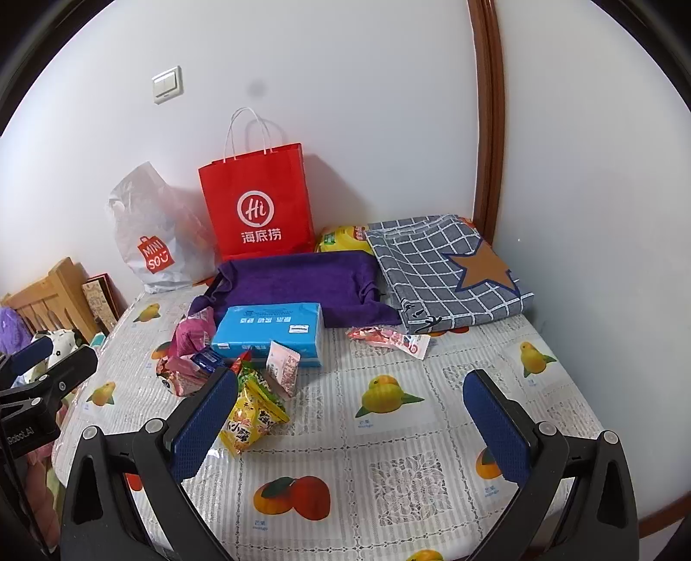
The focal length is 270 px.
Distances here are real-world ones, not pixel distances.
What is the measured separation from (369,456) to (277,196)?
19.39 inches

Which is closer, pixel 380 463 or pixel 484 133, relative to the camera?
pixel 380 463

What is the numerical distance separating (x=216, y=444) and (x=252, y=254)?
438 millimetres

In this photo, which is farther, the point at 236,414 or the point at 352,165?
the point at 352,165

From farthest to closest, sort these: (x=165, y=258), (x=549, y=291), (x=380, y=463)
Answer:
(x=165, y=258), (x=549, y=291), (x=380, y=463)

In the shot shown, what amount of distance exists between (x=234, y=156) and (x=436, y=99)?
0.51m

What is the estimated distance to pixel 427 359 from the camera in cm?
36.8

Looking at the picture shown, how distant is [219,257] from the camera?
0.62 metres

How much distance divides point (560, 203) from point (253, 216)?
0.65m

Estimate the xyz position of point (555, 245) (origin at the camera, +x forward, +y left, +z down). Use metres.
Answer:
(0.425, -0.424, -0.100)

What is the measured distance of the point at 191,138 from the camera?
19.36 inches

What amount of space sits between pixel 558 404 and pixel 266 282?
0.59m

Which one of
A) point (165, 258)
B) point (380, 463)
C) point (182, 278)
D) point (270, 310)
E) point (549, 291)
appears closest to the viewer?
point (380, 463)

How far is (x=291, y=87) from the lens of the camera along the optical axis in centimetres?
46.2

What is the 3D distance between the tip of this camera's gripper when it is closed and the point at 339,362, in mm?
256

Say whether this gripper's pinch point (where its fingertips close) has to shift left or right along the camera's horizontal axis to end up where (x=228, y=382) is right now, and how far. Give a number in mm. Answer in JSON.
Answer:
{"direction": "left", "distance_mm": 52}

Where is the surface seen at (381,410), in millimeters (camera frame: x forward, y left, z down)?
(304, -38, 143)

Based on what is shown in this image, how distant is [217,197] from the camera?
19.72 inches

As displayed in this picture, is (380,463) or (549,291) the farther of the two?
(549,291)

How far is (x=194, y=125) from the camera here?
0.47 meters

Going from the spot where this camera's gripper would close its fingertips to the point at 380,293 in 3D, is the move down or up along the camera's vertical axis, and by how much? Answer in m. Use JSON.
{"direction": "up", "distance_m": 0.037}

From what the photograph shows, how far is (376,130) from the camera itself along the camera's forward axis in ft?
1.79

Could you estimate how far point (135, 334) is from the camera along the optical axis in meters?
0.43

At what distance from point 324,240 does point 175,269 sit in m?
0.37

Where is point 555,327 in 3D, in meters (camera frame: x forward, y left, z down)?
(0.447, -0.441, 0.073)

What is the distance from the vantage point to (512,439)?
0.06 meters

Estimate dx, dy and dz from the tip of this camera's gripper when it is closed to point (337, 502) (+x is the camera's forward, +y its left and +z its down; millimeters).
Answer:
(83, 15, 178)
